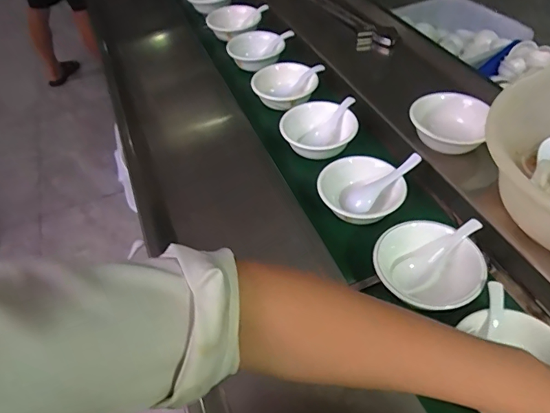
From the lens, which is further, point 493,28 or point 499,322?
point 493,28

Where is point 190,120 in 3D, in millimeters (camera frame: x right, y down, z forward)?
(-299, -304, 1508)

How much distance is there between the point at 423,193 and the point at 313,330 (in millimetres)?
363

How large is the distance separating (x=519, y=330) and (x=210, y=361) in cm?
31.4

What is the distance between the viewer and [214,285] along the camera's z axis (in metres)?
0.237

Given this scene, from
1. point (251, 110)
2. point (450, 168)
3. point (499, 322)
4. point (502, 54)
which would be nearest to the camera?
point (499, 322)

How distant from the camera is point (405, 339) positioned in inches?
10.69

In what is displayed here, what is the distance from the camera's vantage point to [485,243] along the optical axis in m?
0.529

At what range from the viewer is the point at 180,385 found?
0.229 metres

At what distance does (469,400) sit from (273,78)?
629mm

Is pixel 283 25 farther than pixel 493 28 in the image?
No

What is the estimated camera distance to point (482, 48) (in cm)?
186.5

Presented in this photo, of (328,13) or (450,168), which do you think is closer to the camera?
(450,168)

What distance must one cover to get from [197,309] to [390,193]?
0.380 m

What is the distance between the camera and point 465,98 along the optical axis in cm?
58.9

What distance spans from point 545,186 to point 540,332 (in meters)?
0.199

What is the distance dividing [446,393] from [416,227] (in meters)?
0.253

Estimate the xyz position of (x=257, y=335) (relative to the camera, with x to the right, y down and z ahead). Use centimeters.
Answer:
(-1.1, 8.0, 26.5)

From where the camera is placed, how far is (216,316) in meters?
0.233

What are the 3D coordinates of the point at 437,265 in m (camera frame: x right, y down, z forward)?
(0.182, 0.066, 0.481)

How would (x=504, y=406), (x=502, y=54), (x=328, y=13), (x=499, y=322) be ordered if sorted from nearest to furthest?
(x=504, y=406) → (x=499, y=322) → (x=328, y=13) → (x=502, y=54)

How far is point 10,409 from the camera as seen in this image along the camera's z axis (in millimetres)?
180

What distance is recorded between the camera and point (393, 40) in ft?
2.604
